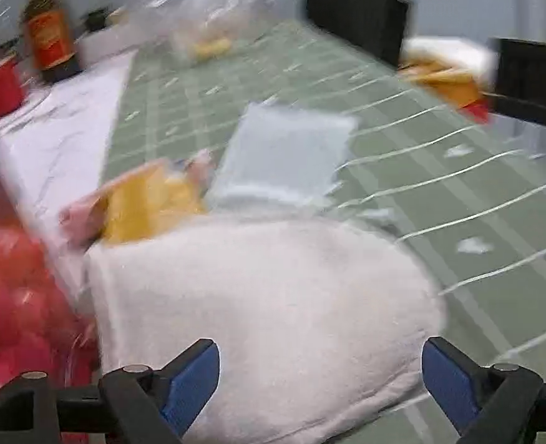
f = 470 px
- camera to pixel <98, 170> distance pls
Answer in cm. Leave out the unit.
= 39.5
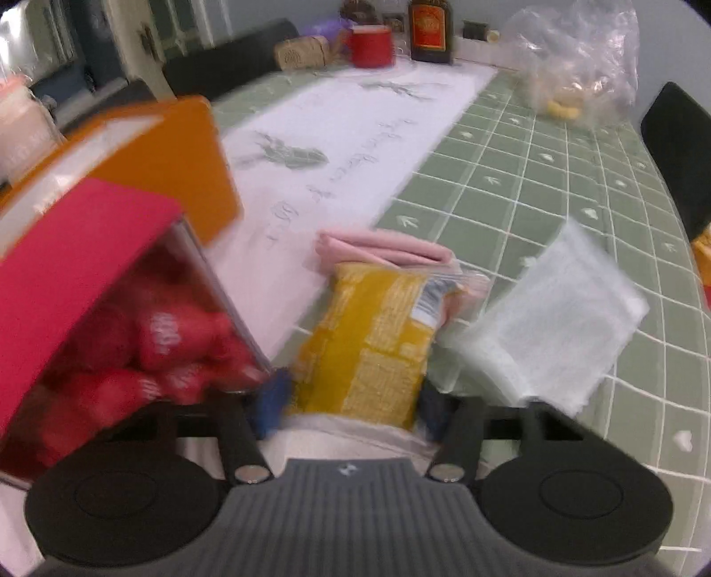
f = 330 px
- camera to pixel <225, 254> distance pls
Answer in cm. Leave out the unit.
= 24.4
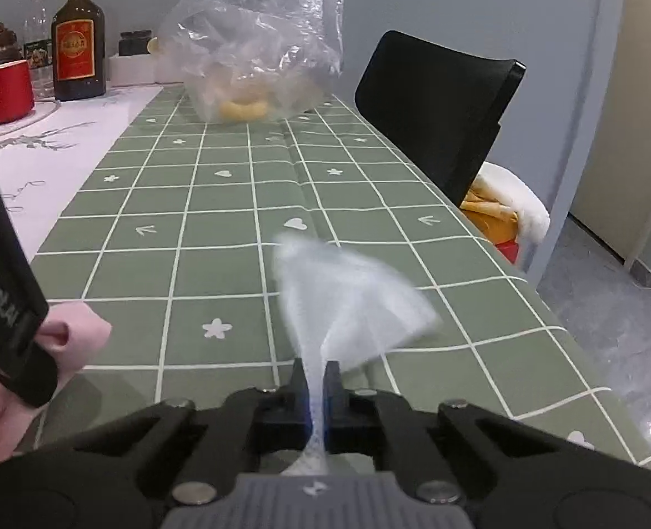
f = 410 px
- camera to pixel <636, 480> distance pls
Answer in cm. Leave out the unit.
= 4.8
